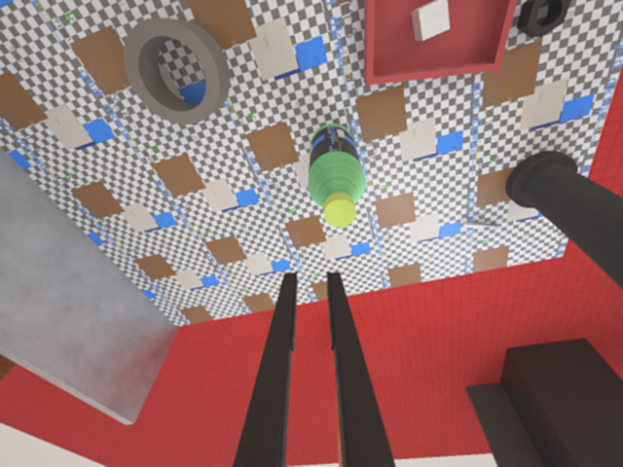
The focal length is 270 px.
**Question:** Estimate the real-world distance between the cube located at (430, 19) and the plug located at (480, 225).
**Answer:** 32.7 centimetres

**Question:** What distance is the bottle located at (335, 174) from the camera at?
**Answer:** 26.8 centimetres

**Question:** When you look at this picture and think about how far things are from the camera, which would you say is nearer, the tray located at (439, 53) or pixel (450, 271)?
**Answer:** the tray located at (439, 53)

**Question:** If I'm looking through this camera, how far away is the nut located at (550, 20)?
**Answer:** 30.4 centimetres

